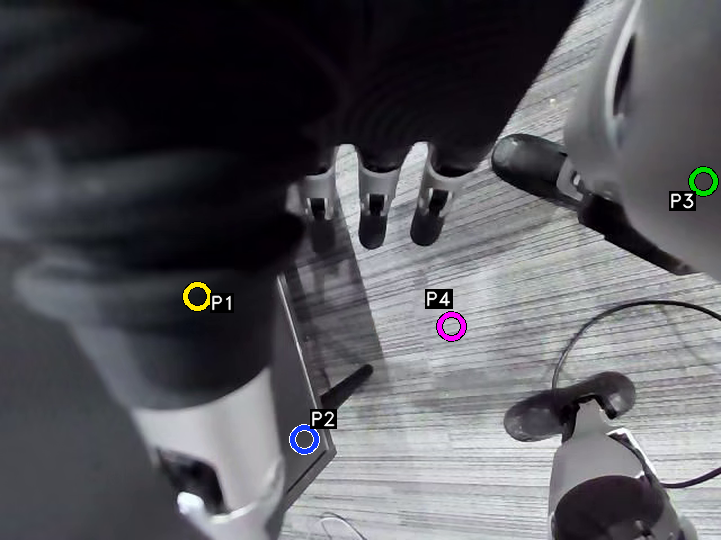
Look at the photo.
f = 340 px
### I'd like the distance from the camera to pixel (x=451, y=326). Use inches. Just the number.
24.4

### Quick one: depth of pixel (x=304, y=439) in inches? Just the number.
18.0

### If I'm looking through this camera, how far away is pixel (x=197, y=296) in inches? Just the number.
2.5

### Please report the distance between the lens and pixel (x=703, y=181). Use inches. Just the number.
3.8

